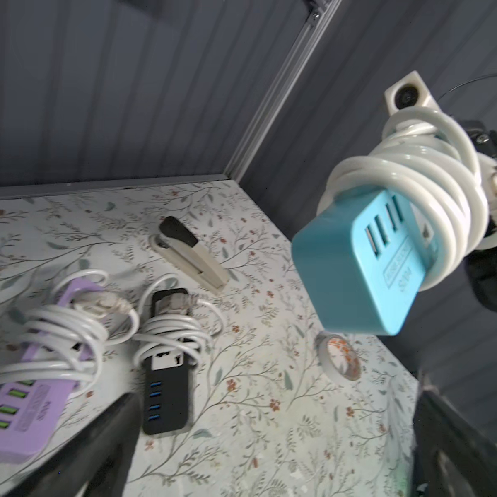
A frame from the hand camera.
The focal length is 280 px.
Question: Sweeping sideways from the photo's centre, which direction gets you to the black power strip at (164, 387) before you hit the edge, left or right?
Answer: left

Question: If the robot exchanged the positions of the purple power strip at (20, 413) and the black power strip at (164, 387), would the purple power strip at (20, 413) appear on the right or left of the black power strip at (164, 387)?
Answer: right

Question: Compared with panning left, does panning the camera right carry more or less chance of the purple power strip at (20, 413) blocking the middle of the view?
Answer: less

